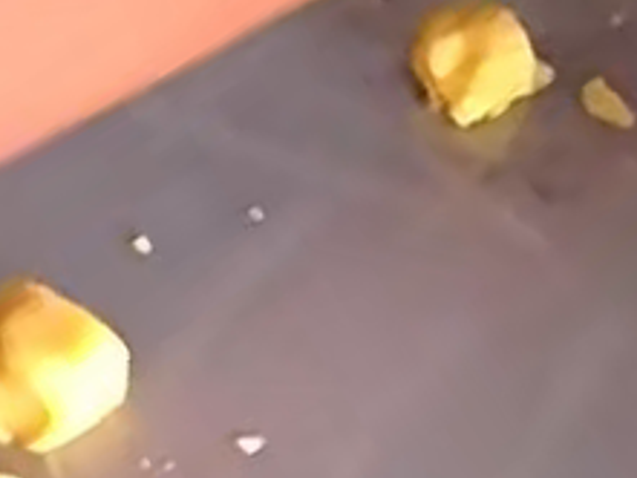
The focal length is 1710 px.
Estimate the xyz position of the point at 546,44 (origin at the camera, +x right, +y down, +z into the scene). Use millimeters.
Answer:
(63, -54, 483)

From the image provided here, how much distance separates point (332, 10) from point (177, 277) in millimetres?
99

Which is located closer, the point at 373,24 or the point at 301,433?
the point at 301,433

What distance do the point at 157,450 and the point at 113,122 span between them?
9.4 cm

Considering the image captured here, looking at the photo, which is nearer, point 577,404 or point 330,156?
point 577,404

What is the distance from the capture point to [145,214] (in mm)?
431

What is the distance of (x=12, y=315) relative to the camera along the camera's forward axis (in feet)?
1.24

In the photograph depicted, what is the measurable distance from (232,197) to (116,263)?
35 millimetres

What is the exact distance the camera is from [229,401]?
15.69 inches

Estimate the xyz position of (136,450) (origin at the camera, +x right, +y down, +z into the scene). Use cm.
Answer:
(-4.1, 4.8, 39.0)

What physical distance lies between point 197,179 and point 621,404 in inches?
4.61

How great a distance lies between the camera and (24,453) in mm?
385

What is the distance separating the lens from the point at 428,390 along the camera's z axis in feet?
1.33

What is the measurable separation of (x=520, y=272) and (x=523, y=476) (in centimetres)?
6.0

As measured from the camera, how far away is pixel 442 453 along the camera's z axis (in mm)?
395

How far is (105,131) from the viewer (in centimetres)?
43.8

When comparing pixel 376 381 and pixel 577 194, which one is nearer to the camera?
pixel 376 381

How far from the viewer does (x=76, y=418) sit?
38.8cm

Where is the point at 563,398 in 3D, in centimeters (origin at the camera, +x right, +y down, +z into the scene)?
(5.7, 3.7, 40.9)

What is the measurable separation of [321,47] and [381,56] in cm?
1.8

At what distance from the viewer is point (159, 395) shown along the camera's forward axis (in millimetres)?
400
